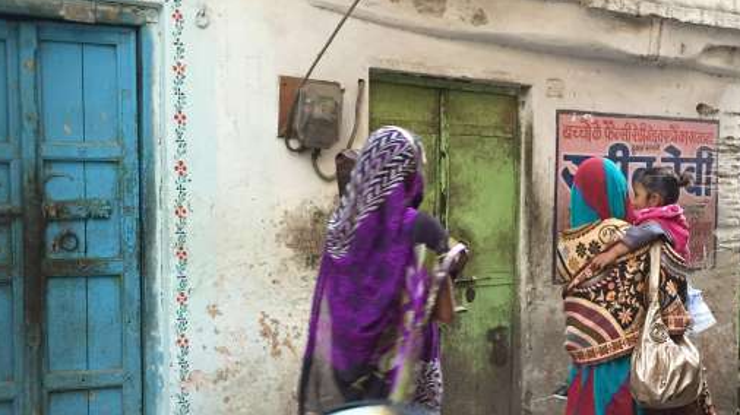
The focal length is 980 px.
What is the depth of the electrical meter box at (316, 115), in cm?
437.5
